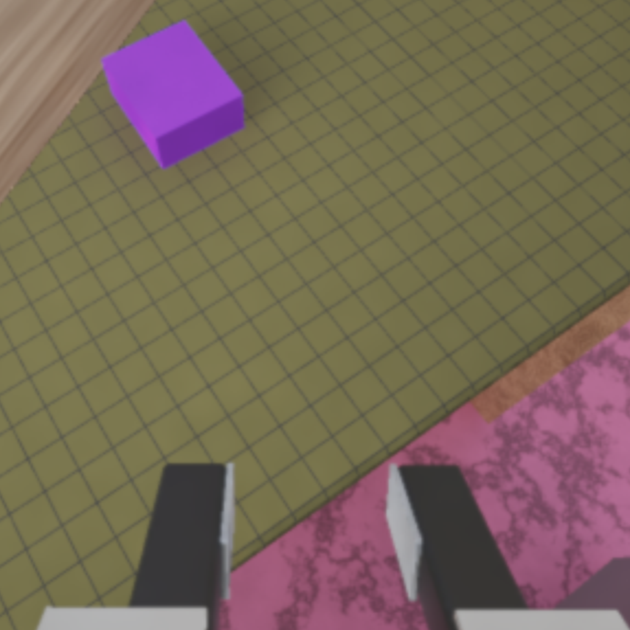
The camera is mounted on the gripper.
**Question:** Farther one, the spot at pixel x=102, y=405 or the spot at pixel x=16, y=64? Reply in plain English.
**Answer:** Of the spot at pixel x=102, y=405 and the spot at pixel x=16, y=64, the more distant from the viewpoint is the spot at pixel x=16, y=64.

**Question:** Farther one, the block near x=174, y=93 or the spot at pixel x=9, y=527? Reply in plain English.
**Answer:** Of the block near x=174, y=93 and the spot at pixel x=9, y=527, the more distant from the viewpoint is the block near x=174, y=93.

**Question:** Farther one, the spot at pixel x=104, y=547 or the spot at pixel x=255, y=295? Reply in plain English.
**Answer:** Of the spot at pixel x=104, y=547 and the spot at pixel x=255, y=295, the more distant from the viewpoint is the spot at pixel x=255, y=295.

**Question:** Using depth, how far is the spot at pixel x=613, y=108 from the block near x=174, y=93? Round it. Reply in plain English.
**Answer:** distance from the spot at pixel x=613, y=108 to the block near x=174, y=93 is roughly 14 cm

